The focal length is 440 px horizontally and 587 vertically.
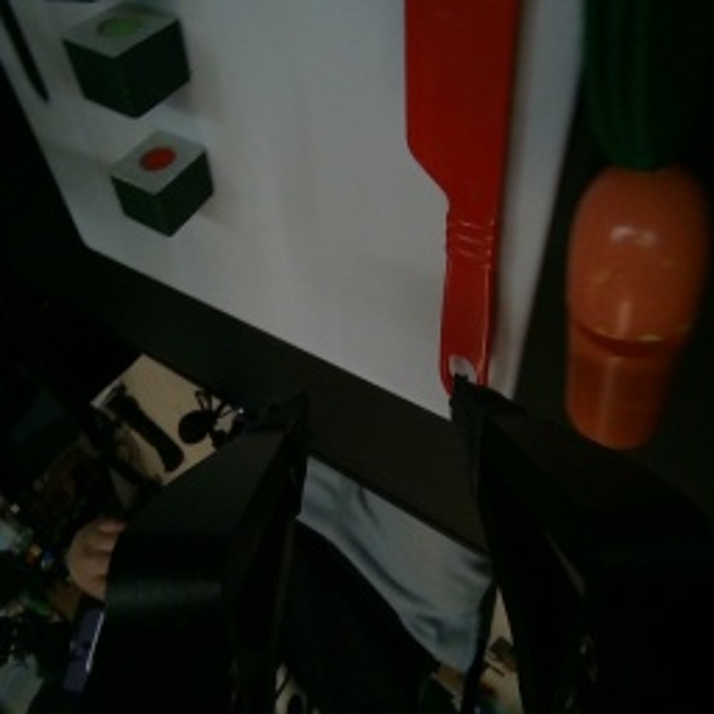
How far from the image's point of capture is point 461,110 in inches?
5.53

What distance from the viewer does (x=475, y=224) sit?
15.8 centimetres

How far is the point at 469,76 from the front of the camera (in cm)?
13.4

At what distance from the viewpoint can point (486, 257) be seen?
16.3 cm

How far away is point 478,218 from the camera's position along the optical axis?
0.157 meters
